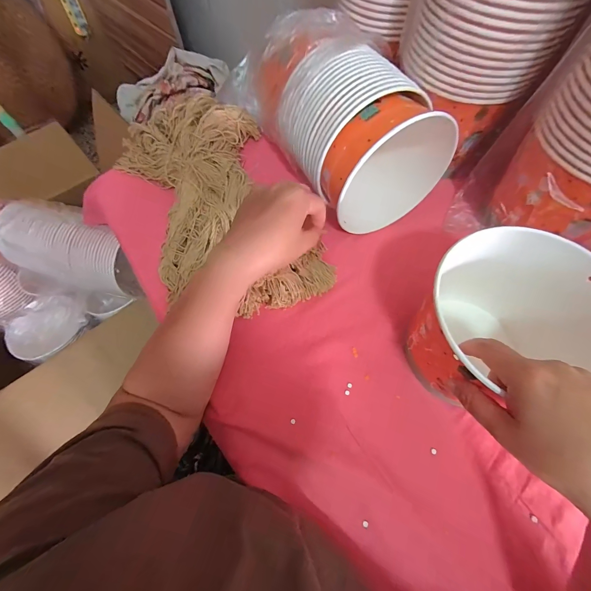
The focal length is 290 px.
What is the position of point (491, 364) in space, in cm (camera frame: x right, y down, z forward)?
(15.1, 5.3, 22.3)

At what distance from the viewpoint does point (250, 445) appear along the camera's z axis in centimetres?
31.5

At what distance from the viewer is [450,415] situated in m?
0.328

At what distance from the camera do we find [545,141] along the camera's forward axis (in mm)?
316

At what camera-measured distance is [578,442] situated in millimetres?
170

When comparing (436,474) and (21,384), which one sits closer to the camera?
(436,474)

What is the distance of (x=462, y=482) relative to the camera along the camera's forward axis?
0.298 m

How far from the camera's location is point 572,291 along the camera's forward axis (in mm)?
276

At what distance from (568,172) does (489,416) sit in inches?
11.00

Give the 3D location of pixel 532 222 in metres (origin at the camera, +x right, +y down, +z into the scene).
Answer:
(0.299, -0.092, 0.365)

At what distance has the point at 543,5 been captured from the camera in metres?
0.264

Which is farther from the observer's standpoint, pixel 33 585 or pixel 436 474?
pixel 436 474

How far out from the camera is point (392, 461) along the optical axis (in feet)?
1.009

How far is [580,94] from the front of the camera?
0.276m

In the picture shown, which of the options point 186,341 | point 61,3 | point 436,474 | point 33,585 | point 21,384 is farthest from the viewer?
point 61,3

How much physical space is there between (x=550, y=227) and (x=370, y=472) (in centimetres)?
36.4

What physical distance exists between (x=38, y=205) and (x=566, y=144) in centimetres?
92.4

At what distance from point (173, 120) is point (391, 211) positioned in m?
0.373

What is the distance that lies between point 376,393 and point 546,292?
8.05 inches

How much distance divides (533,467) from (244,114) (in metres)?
0.556

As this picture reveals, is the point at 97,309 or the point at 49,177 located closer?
the point at 97,309

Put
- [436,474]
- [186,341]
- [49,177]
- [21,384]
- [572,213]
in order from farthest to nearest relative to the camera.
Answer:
1. [49,177]
2. [21,384]
3. [572,213]
4. [436,474]
5. [186,341]

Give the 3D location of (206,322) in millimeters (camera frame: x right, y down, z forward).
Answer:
(-82, 25, 269)
